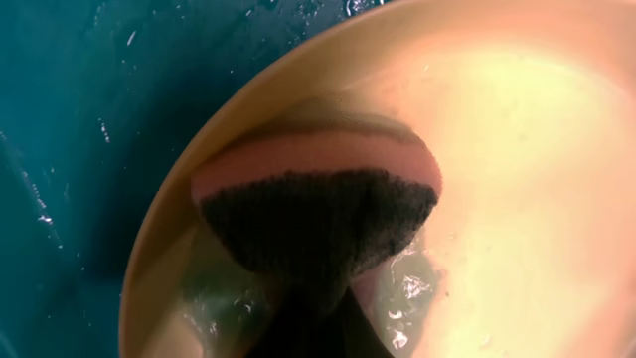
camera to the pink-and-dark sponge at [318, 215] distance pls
~73mm.
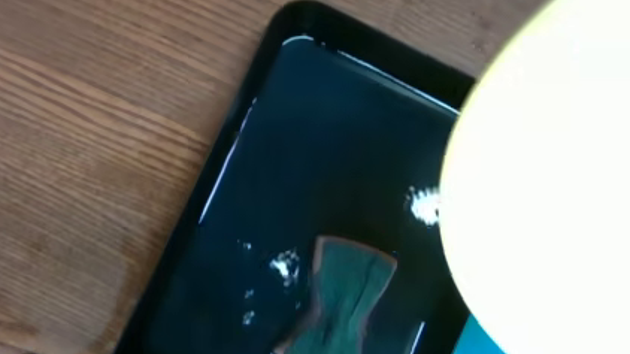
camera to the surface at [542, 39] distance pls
~158mm.
